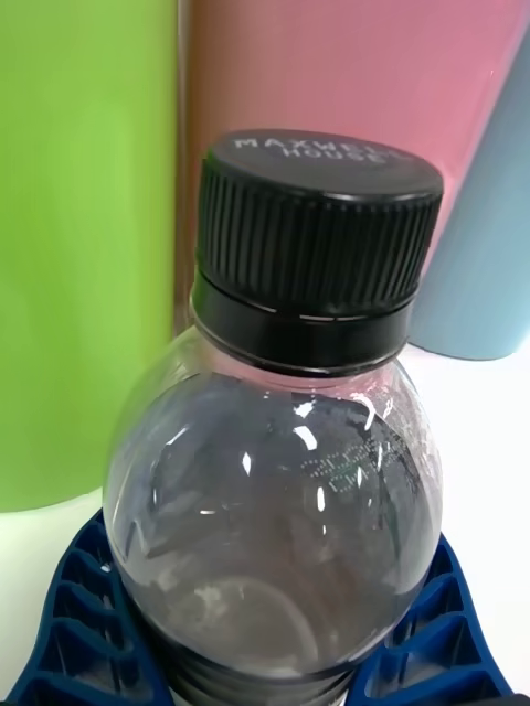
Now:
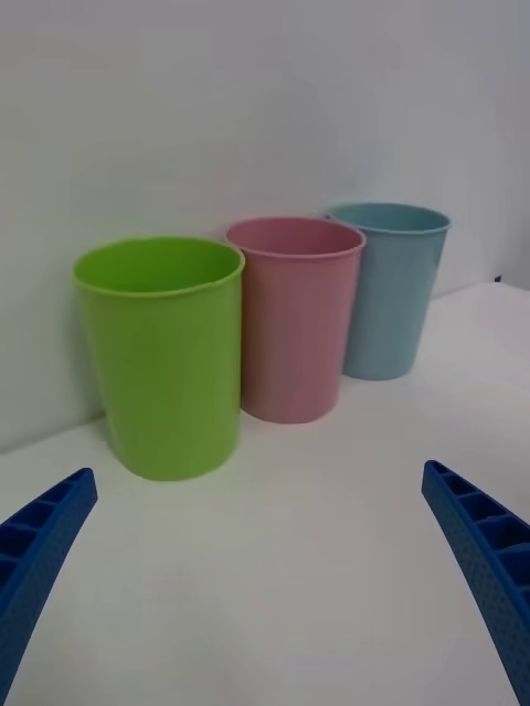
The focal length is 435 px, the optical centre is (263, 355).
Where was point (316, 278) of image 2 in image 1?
[405, 41]
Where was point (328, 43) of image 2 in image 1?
out of view
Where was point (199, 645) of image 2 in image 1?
out of view
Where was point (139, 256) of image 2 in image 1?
out of view
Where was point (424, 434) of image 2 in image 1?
out of view
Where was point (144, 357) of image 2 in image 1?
out of view
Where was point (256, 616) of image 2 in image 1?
out of view
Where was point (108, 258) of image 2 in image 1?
out of view
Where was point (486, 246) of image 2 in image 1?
out of view
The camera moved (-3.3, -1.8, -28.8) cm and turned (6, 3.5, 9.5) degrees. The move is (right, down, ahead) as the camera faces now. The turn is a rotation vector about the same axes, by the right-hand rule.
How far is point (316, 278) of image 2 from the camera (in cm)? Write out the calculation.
Match in image 1: (405, 41)
Lens distortion: small
With the camera's turn undone = (405, 41) rotated by (-6, -3.5, -9.5) degrees = (322, 94)
Parallax in y = 94 − 278 = -184 px
Pixels from centre = 94 − 355 = -261 px
Depth = (focal length × move down − pixels from centre × move ahead) / parallax = (435 × (-1.8) − (-261) × (-28.8)) / (-184) = (-783 − 7516.8) / (-184) = -8299.8 / (-184) = 45.1 cm
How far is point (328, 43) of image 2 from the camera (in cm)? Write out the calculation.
Match in image 1: out of view, so can't triangulate
Depth ≈ 51.0 cm
